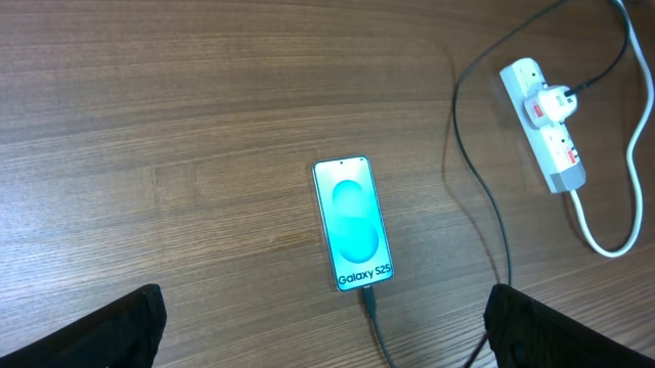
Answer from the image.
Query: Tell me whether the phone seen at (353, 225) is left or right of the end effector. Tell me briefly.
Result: The phone seen at (353, 225)? right.
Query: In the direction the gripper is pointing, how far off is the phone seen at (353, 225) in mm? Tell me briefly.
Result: Approx. 248 millimeters.
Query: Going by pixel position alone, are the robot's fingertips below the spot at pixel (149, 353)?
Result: No.
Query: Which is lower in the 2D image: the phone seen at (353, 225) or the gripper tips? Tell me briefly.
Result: The gripper tips are lower in the 2D image.
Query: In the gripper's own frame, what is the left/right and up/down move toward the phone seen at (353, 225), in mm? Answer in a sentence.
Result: Move the gripper 29 millimeters to the right and 135 millimeters down.
